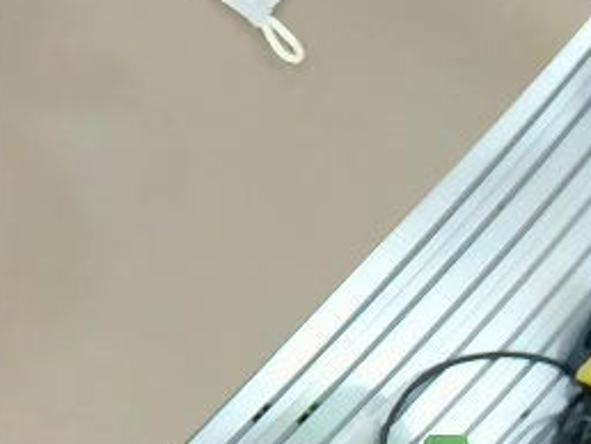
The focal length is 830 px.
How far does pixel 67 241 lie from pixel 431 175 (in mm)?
252

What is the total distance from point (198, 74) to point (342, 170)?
11.7 centimetres

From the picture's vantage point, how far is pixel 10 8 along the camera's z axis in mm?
536

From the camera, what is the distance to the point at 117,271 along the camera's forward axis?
548 millimetres

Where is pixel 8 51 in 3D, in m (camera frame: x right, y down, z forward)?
(-0.194, -0.118, 0.536)

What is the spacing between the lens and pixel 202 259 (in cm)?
55.4

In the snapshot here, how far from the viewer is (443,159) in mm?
570

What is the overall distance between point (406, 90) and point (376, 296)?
0.210 m

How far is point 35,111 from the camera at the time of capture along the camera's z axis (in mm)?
540

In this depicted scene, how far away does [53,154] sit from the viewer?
54.2 centimetres

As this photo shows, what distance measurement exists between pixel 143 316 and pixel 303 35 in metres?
0.220

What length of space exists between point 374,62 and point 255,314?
0.190 meters

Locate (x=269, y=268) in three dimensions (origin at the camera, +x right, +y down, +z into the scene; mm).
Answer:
(-17, 31, 559)

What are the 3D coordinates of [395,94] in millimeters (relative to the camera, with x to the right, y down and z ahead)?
(69, -87, 566)

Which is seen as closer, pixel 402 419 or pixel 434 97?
pixel 434 97

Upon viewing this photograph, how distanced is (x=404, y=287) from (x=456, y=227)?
0.227ft

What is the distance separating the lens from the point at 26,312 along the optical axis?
0.542 meters

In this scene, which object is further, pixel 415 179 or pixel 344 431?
pixel 344 431

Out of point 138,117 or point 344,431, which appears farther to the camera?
point 344,431

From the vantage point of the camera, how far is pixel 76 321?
546mm

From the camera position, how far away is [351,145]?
1.848 feet
